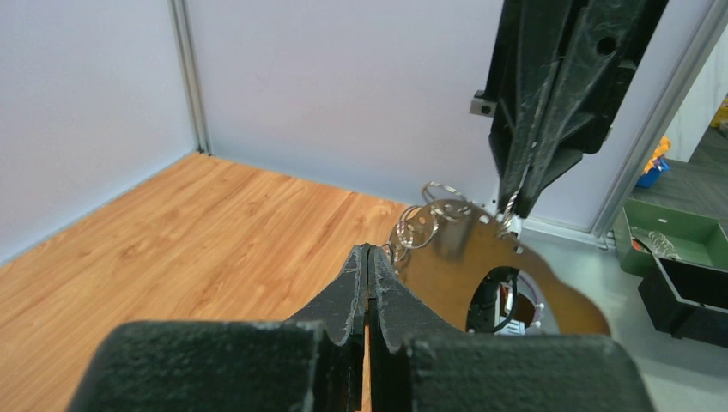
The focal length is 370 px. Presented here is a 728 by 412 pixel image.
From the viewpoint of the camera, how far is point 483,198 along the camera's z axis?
34.20 inches

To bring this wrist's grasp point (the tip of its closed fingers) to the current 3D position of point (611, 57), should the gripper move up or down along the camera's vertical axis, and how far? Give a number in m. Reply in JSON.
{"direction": "up", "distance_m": 0.083}

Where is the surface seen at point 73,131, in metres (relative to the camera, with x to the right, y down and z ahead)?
(-0.555, -0.145, 0.684)

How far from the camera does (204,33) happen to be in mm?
860

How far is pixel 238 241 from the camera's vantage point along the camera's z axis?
701 millimetres

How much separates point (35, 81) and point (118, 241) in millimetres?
292

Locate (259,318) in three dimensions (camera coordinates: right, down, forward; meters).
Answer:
(-0.169, 0.165, 0.564)

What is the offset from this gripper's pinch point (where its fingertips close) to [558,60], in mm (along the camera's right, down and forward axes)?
(85, -84, 15)

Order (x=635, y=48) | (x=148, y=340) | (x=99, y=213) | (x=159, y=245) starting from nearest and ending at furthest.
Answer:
(x=148, y=340) → (x=635, y=48) → (x=159, y=245) → (x=99, y=213)

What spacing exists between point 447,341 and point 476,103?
21.4 cm

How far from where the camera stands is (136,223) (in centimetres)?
71.9

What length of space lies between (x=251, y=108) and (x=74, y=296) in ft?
1.819

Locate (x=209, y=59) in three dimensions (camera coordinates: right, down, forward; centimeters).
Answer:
(-38.9, -36.3, 89.3)

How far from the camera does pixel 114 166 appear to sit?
0.782 meters

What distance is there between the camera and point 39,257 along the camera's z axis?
2.049ft

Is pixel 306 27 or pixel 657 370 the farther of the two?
pixel 306 27

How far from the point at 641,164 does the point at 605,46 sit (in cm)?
69.8

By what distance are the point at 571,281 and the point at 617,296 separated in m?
0.080

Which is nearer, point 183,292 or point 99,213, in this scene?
point 183,292

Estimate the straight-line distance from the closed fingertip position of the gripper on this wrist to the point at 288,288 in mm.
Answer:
501

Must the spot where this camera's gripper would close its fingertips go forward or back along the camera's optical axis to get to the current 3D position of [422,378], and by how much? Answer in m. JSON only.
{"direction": "back", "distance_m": 0.117}

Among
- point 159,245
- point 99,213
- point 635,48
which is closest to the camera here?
point 635,48

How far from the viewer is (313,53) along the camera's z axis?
810mm

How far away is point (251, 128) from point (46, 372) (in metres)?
0.656

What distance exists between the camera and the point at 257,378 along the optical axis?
3.1 cm

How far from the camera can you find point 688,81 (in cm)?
62.6

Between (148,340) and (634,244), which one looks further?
(634,244)
